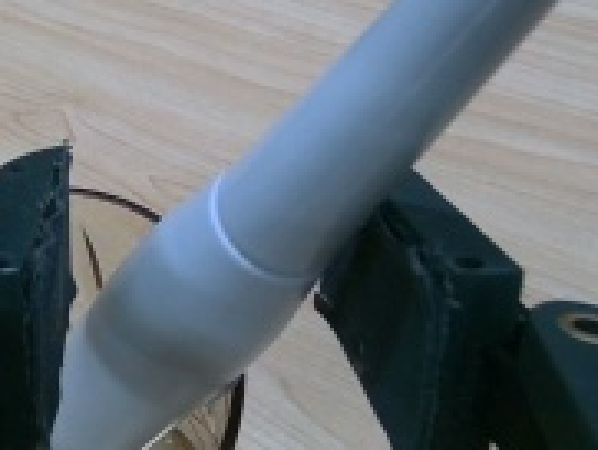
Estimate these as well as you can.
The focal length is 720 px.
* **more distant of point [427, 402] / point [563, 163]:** Point [563, 163].
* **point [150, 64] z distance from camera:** 30.6 cm.
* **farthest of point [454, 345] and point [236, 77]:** Point [236, 77].
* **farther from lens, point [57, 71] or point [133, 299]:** Point [57, 71].
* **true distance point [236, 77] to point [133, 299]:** 22.5 cm.
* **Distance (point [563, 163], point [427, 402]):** 22.7 cm.
